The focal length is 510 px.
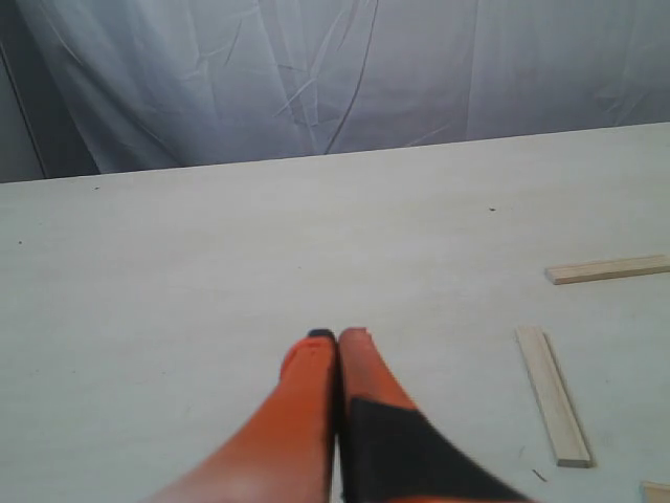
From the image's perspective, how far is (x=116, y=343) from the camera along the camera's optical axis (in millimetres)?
394

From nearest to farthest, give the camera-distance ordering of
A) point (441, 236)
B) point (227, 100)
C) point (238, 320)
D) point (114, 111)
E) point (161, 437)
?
1. point (161, 437)
2. point (238, 320)
3. point (441, 236)
4. point (227, 100)
5. point (114, 111)

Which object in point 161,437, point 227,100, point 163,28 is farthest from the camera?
point 227,100

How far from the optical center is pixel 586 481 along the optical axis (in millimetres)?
285

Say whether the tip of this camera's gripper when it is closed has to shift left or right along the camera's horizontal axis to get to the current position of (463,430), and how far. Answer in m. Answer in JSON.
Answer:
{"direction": "right", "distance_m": 0.077}

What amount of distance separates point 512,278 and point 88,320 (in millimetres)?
354

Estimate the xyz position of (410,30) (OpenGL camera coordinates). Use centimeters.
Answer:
(11.5, 29.2, -76.9)

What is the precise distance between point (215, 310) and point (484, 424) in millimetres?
221

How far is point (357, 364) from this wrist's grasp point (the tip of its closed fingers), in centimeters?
2.4

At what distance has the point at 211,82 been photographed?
77.5cm

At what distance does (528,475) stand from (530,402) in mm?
52

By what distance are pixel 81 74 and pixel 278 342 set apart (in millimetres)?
635

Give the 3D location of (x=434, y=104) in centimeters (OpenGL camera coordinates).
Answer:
(16.4, 20.0, -83.5)

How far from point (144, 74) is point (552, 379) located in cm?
69.7

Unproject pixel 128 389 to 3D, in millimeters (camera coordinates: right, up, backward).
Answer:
(-140, -110, -354)

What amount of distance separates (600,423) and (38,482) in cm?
33.3

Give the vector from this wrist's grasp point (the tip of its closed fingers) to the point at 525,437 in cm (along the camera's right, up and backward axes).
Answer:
(11.3, -9.3, -19.0)

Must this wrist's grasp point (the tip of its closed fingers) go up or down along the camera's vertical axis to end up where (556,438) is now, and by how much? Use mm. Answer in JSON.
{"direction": "down", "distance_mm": 92}

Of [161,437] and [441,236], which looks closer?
[161,437]

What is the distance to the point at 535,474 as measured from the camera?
290 mm

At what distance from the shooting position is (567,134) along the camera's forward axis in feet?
2.401

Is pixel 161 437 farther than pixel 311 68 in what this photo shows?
No

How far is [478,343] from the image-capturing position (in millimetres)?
378

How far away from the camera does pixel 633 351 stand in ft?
1.205

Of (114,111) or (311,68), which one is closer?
(311,68)

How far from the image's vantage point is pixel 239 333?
0.396 m

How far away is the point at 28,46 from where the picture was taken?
0.802m
